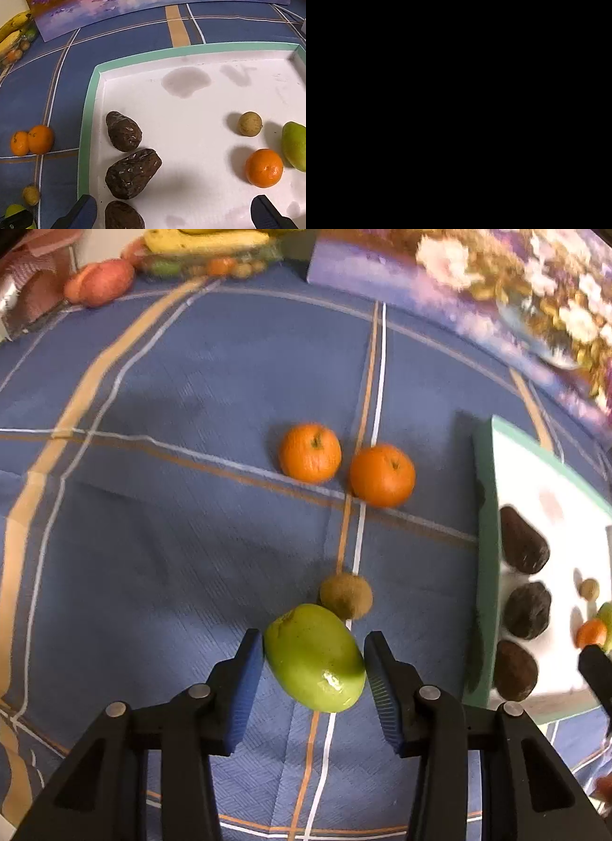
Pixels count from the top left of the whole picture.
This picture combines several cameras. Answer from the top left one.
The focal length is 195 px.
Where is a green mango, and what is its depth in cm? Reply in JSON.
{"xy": [300, 146], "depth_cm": 14.9}
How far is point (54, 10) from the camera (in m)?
0.285
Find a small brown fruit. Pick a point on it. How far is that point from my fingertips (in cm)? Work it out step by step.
Where the fingertips would meet: at (174, 195), depth ≈ 12.9 cm
Small brown fruit: at (250, 123), depth ≈ 17.5 cm
Forward = object depth - fingertip depth = 17.5 - 12.9 = 4.6 cm
Right of the fingertips ≈ 7.3 cm
Down from the fingertips ≈ -5.4 cm
Straight-line distance = sqrt(forward^2 + right^2 + down^2) = sqrt(4.6^2 + 7.3^2 + (-5.4)^2) = 10.2 cm
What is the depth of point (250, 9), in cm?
30.1
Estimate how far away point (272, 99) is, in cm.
20.8
